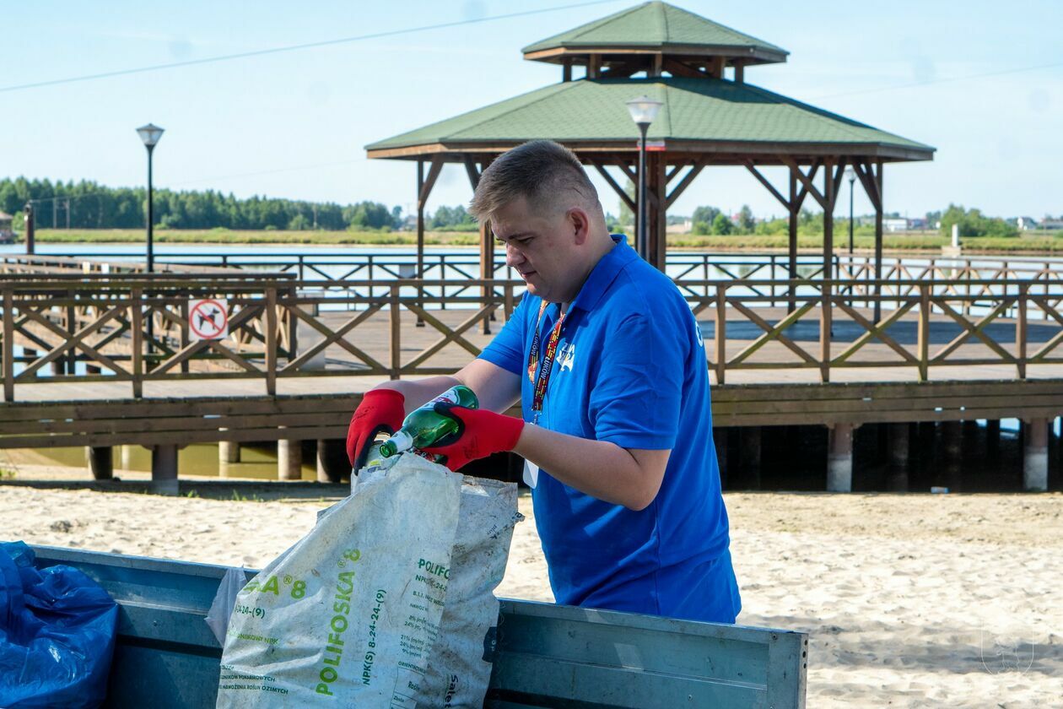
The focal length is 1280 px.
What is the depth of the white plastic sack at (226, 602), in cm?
291.0
